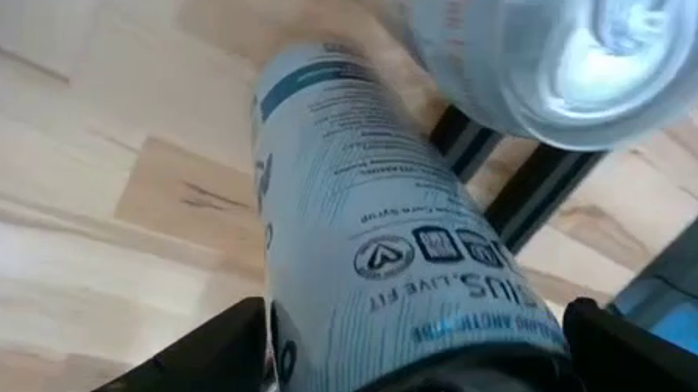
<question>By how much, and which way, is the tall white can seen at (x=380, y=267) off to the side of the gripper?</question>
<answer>left: 9 mm</answer>
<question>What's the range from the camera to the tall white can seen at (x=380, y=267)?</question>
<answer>92 mm</answer>
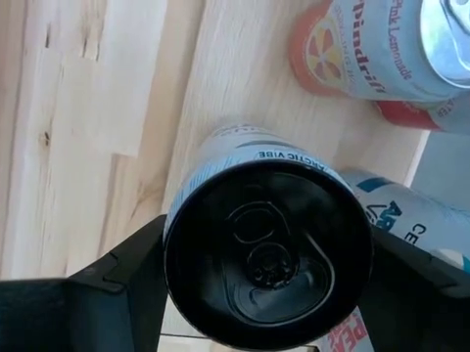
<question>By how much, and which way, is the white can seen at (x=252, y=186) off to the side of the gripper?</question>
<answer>left: 5 mm</answer>
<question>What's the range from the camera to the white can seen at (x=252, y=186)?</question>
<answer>85 mm</answer>
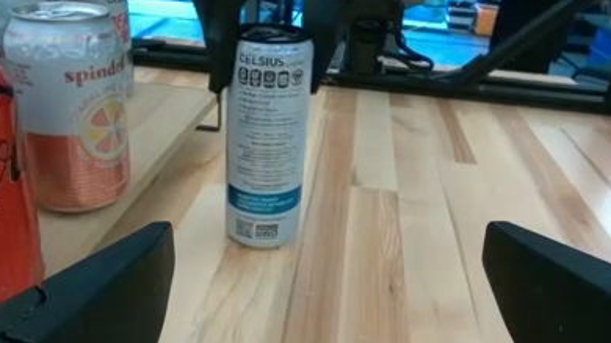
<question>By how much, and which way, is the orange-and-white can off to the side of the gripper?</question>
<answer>left: 129 mm</answer>
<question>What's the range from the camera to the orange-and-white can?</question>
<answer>289 mm</answer>
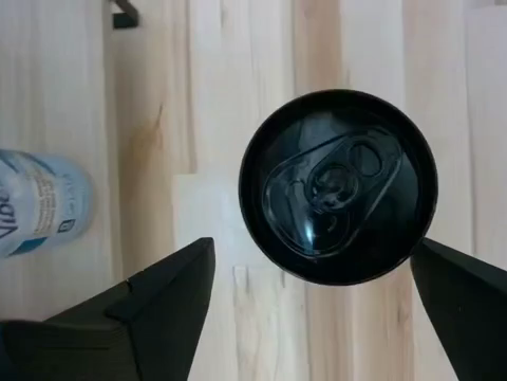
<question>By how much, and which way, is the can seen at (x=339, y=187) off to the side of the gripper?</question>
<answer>right: 6 mm</answer>
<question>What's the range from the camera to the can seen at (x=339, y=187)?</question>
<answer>95 mm</answer>
